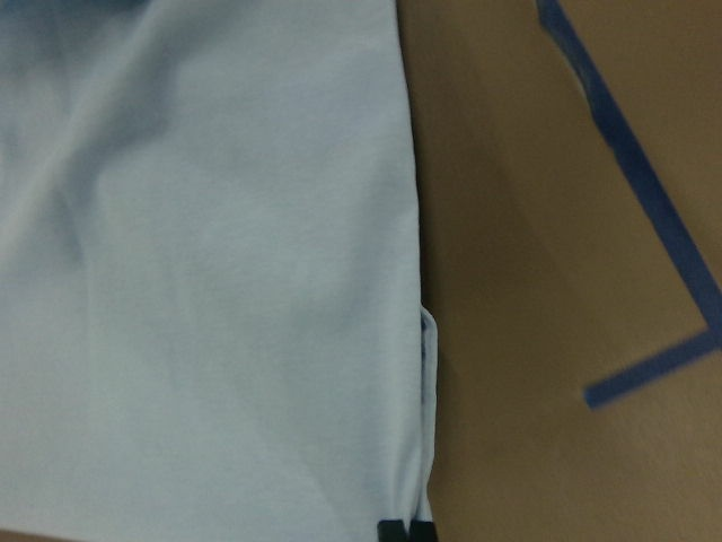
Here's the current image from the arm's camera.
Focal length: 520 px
Measured in 3D, the distance from the spot at pixel (648, 297) to the spot at pixel (278, 344) is 149 millimeters.
By my estimate, the spot at pixel (569, 417) is 216 millimeters from the camera.
The spot at pixel (278, 344) sits 215 millimeters from the camera.
